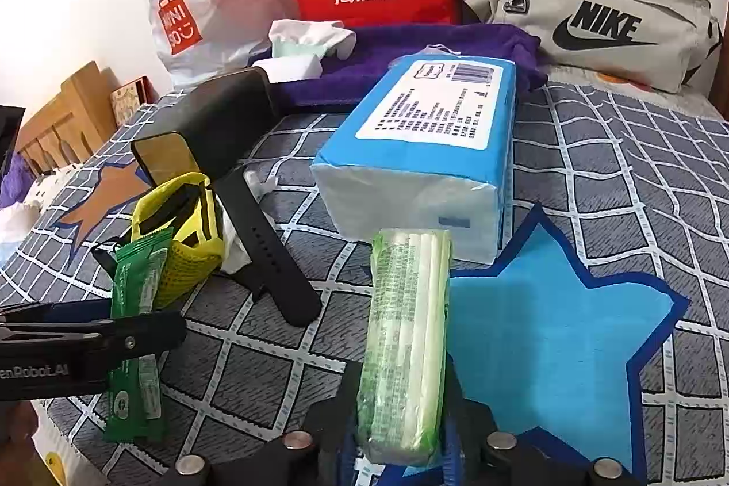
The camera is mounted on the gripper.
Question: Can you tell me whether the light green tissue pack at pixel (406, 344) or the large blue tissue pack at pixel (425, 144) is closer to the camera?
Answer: light green tissue pack

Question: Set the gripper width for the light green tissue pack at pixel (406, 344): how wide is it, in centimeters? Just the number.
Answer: 2

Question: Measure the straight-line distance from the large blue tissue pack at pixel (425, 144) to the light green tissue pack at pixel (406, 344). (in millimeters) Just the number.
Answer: 97

